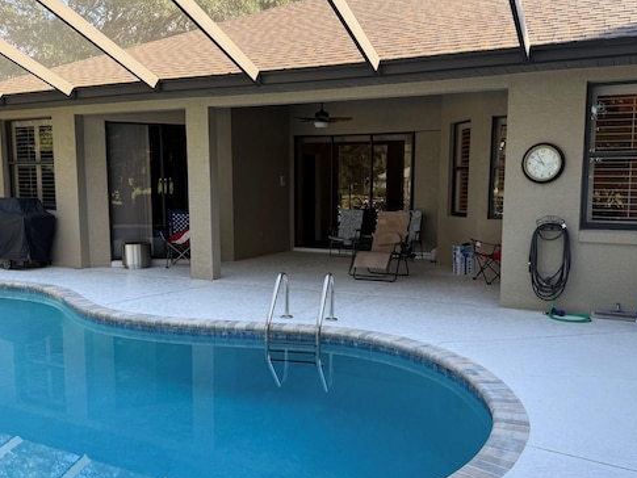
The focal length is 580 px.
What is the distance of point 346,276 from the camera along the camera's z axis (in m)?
9.11

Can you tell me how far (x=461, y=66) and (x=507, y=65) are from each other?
493 mm

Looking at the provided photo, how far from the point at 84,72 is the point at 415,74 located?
17.6 ft

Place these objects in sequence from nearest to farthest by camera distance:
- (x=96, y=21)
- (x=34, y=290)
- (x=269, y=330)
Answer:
(x=269, y=330) → (x=96, y=21) → (x=34, y=290)

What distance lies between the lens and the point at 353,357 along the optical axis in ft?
18.5

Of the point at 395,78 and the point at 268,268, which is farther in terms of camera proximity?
the point at 268,268

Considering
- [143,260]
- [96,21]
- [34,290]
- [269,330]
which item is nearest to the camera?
[269,330]

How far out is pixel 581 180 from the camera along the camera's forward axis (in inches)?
250

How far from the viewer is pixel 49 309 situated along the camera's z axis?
7.88m

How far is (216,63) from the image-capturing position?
8.15 meters

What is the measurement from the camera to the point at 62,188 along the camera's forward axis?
1014 cm

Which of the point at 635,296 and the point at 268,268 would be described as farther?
the point at 268,268

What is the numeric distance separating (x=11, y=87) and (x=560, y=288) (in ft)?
29.9

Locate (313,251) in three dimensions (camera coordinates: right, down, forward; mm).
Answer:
(-105, 263, 12131)

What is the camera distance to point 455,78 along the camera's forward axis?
6791 mm

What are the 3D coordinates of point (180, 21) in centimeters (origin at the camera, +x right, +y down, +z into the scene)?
(-171, -270, 734)

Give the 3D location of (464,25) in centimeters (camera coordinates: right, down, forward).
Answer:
(176, -257, 699)

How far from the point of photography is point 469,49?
249 inches

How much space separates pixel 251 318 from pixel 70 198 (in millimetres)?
5293

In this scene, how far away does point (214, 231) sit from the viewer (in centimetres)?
881

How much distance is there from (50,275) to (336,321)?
5.54 meters

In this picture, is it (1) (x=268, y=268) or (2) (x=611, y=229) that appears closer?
(2) (x=611, y=229)

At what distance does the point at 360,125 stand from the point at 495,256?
4.26 m
